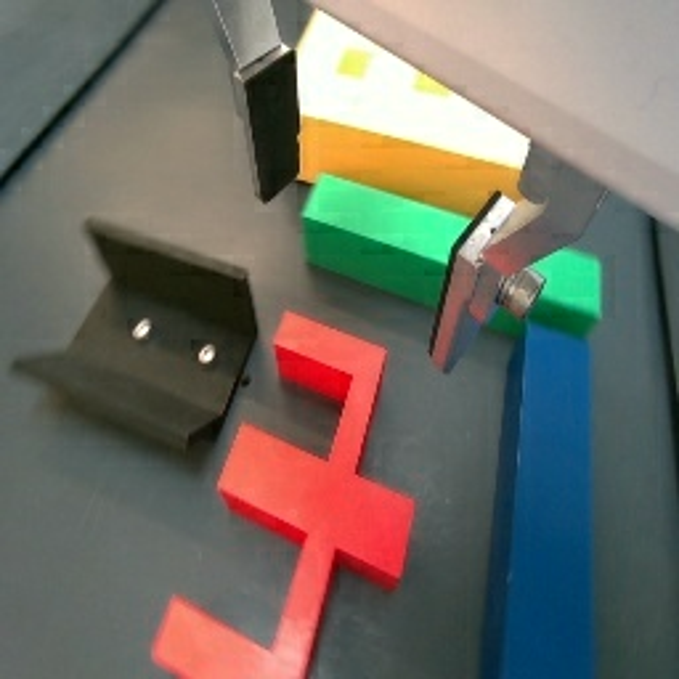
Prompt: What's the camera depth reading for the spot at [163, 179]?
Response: approximately 362 millimeters

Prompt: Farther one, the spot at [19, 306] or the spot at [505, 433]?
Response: the spot at [19, 306]

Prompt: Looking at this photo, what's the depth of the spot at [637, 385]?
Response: approximately 273 millimeters

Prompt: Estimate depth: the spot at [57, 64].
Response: approximately 401 millimeters

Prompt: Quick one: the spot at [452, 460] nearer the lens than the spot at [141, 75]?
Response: yes

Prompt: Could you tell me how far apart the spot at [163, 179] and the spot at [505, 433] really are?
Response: approximately 315 millimeters

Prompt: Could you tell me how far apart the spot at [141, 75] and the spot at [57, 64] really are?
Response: approximately 76 millimeters

